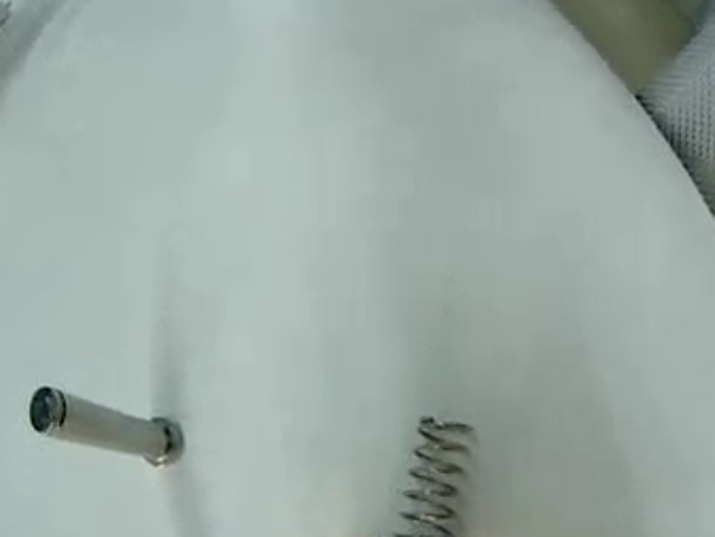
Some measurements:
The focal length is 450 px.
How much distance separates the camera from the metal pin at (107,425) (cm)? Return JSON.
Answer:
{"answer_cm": 10}
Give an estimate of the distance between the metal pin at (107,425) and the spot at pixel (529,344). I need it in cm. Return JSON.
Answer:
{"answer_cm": 13}
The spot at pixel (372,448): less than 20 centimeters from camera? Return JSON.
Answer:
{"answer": true}
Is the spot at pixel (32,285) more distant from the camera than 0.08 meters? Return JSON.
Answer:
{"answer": true}
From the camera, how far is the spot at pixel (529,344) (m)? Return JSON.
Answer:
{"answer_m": 0.13}
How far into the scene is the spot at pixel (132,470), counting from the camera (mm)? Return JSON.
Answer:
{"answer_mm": 130}
